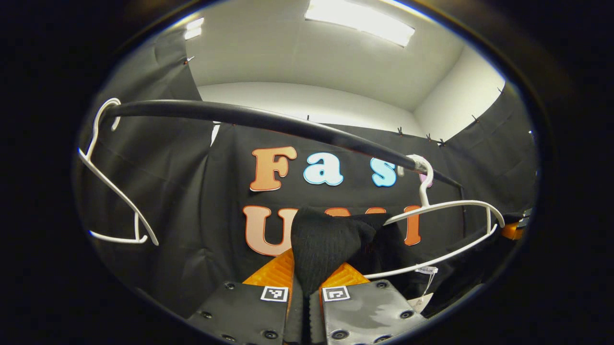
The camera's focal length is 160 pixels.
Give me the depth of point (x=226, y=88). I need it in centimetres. About 166.3cm
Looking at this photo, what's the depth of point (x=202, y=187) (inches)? About 31.5in
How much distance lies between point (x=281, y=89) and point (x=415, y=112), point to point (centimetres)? About 221.6cm
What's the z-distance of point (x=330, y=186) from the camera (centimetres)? About 85.3cm
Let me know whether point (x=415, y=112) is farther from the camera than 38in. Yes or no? Yes
